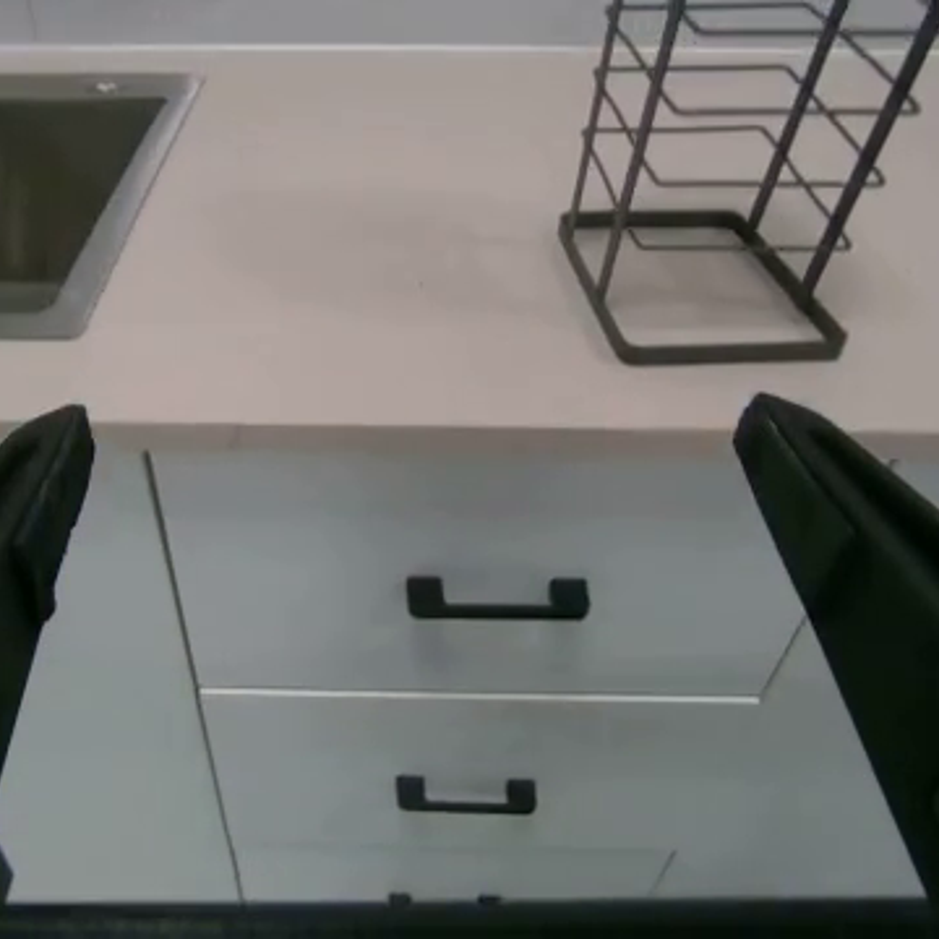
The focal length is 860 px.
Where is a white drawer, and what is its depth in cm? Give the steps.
Pixel: (290, 875)
Endpoints: (241, 875), (661, 875)
Size in the image = 661 - 241 = 420 px
Actual size ~ 35.4 cm
Depth = focal length * actual size / size in the image = 860 * 35.4 / 420 = 72.5 cm
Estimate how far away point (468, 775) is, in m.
0.603
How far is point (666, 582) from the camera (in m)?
0.463
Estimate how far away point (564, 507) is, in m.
0.422
